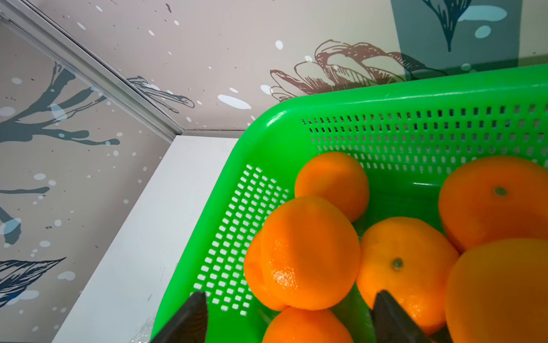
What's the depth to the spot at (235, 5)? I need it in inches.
10.6 inches
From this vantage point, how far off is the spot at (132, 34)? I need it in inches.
15.4 inches
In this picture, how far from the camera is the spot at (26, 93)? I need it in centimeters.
46.4 centimeters
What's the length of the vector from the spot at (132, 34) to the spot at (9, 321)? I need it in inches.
20.5 inches
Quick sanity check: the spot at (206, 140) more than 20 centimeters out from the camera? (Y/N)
Y
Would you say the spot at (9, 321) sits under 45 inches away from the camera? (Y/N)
Y
